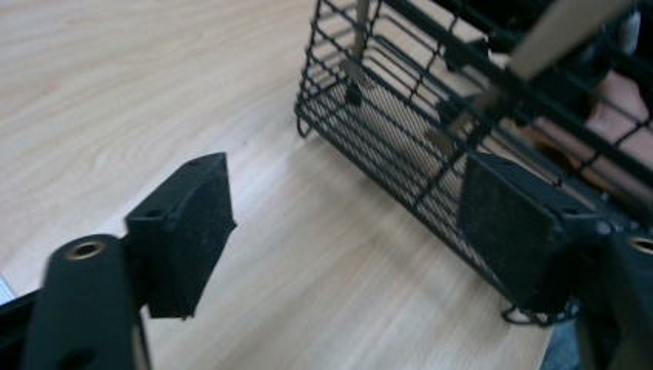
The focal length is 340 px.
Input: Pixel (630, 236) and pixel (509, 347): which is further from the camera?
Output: pixel (509, 347)
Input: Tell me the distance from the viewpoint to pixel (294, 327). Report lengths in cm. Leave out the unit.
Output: 18.1
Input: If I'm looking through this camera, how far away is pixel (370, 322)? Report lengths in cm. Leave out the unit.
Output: 19.1
